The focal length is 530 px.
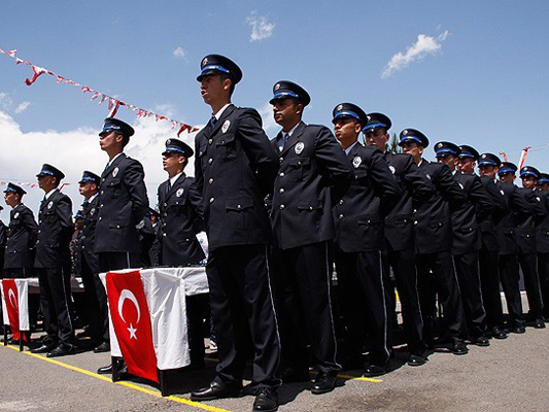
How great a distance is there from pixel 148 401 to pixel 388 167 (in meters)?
3.00

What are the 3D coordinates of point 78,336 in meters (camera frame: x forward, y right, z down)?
(8.66, -3.24, 2.15)

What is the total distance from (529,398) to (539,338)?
3241mm

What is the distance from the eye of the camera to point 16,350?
730cm

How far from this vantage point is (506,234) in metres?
7.62

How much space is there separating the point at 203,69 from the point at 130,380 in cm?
290

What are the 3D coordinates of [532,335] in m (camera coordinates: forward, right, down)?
(6.85, 3.31, 1.66)

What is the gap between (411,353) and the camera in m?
5.15

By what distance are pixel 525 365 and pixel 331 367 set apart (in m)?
1.99

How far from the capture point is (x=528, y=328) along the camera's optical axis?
7.64 metres

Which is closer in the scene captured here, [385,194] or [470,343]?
[385,194]

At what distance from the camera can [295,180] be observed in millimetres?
4376

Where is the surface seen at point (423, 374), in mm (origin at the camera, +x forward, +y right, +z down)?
(4555, 1281, 1445)

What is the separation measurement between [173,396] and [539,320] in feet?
18.9

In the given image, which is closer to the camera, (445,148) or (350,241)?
(350,241)

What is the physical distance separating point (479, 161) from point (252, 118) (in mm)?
4899

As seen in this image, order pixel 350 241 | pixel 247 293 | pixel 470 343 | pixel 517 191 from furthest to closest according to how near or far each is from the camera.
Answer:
pixel 517 191 > pixel 470 343 > pixel 350 241 > pixel 247 293

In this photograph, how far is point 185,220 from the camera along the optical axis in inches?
250

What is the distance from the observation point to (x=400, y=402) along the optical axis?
3632 mm

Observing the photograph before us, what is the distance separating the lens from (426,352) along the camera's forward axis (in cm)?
570

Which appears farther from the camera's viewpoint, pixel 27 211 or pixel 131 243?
pixel 27 211

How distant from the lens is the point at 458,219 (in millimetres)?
6387

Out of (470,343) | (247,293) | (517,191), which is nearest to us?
(247,293)
